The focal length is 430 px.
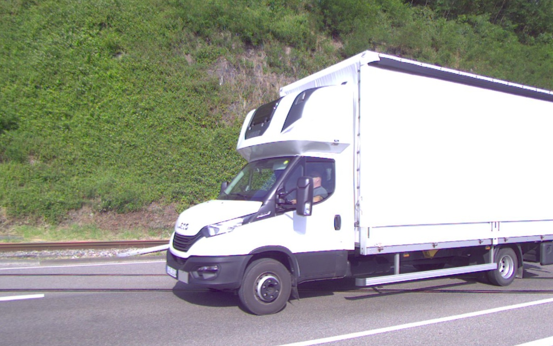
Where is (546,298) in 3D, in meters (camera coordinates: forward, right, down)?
(6.84, 4.43, 1.97)

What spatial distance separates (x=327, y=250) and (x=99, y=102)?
64.1 feet

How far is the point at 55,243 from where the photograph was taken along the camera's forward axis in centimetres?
1370

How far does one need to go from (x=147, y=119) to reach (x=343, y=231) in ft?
58.6

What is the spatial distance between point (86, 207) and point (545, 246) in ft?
50.1

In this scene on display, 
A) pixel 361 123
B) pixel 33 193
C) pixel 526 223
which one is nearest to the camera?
pixel 361 123

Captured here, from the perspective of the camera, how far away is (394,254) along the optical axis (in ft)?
24.2

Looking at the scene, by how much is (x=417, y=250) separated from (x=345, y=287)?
1607mm

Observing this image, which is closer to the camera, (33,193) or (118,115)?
(33,193)

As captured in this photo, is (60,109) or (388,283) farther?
(60,109)

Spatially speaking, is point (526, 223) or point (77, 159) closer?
point (526, 223)

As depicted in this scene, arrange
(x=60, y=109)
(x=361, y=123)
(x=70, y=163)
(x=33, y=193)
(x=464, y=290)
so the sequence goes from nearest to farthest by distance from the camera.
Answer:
(x=361, y=123) < (x=464, y=290) < (x=33, y=193) < (x=70, y=163) < (x=60, y=109)

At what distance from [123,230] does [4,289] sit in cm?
955

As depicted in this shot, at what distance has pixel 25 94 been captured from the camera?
21.6 meters

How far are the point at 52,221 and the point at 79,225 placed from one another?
37.8 inches

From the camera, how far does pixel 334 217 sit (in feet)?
20.5

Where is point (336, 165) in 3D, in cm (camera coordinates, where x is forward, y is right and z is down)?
(649, 91, -11)

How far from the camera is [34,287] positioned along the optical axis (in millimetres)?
7405

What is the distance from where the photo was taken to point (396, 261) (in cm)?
718

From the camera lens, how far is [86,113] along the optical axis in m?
21.8

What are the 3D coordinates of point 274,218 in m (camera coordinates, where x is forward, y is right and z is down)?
(5.94, -0.02, 0.61)

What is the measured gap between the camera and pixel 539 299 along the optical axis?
6824 millimetres

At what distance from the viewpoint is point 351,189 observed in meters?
5.85
